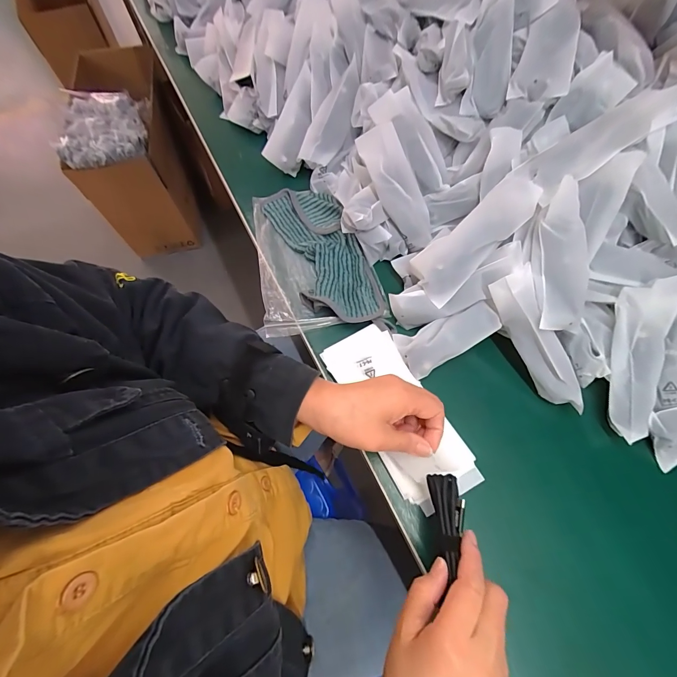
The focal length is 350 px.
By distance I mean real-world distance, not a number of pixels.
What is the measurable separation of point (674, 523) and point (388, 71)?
1.947 ft

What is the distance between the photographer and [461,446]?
34.8 centimetres

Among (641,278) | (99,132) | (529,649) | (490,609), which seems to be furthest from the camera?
(99,132)

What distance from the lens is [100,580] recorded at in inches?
5.67

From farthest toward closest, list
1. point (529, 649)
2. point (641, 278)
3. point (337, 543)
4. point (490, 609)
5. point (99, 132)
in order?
point (99, 132) > point (337, 543) > point (641, 278) > point (529, 649) > point (490, 609)

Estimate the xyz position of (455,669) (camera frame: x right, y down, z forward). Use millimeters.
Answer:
(73, 207, 220)

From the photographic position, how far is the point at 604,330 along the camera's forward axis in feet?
1.234

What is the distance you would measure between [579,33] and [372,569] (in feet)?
2.168

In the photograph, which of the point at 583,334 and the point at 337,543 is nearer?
the point at 583,334

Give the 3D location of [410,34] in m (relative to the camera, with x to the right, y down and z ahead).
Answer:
(0.089, -0.374, 0.433)

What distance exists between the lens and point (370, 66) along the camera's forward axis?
17.76 inches

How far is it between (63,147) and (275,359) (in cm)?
102.7

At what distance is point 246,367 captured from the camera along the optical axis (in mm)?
314

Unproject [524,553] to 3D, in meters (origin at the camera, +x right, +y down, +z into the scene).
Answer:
(0.184, 0.213, 0.348)

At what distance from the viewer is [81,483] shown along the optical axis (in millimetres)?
165

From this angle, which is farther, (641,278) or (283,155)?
(283,155)

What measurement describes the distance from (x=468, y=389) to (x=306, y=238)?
0.273 m

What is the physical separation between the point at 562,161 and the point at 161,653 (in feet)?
1.569

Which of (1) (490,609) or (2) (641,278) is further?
(2) (641,278)

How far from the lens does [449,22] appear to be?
0.404m

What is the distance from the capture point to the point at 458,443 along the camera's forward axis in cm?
34.7

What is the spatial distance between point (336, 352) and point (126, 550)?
266mm

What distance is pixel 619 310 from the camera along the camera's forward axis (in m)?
0.367
